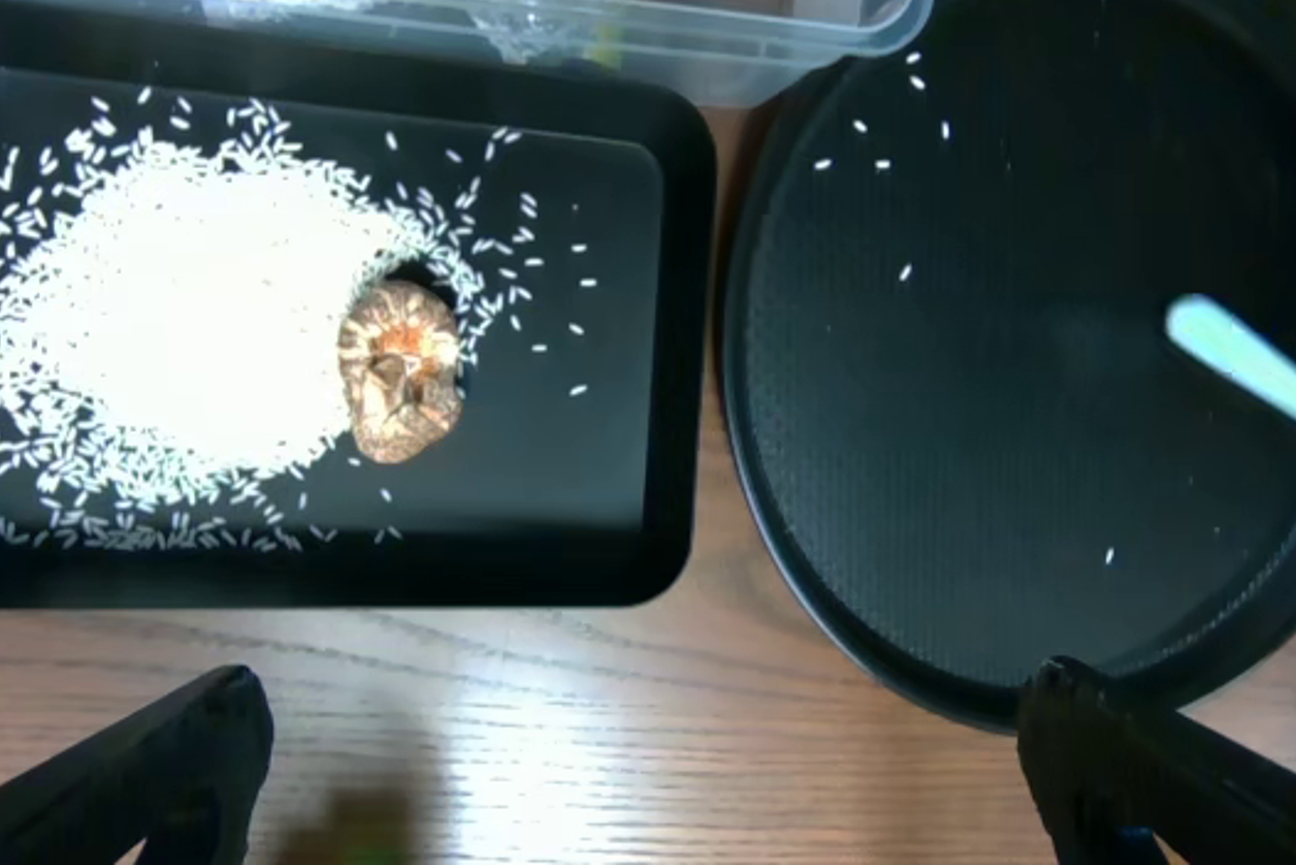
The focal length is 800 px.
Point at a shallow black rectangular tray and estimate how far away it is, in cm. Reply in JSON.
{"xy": [545, 503], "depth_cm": 32.3}
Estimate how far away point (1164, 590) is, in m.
0.390
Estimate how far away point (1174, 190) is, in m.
0.370
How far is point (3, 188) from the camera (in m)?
0.271
